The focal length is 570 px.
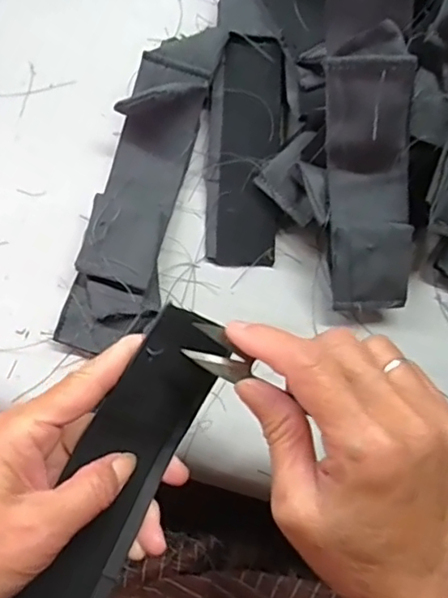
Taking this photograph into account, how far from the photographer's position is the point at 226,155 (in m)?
0.371

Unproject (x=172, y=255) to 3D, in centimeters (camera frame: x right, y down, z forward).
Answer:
(-3.3, -2.8, 36.9)

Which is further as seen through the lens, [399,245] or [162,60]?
[162,60]

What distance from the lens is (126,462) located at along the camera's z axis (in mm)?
275

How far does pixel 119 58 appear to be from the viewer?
0.403m

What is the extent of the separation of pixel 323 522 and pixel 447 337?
191 mm

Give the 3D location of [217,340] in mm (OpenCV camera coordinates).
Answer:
(-3, 19, 260)

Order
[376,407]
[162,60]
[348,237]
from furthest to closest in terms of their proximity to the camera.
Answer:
[162,60], [348,237], [376,407]

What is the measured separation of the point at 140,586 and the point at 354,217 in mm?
268

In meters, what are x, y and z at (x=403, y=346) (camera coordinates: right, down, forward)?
(0.114, 0.030, 0.363)

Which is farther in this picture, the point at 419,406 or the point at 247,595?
the point at 247,595

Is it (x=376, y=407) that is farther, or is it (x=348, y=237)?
(x=348, y=237)

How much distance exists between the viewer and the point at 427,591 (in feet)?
0.725

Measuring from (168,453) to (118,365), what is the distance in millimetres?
58

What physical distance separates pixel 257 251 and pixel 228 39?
0.144m

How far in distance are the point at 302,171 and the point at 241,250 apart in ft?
0.205

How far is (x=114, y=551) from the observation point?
0.896 feet

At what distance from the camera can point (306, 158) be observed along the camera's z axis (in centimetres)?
34.9

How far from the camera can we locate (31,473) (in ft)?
0.793

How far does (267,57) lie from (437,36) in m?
0.114

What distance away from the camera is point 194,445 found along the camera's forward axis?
33.8 centimetres

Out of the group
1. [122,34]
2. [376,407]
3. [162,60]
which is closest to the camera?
[376,407]

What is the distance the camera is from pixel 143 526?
0.277 meters
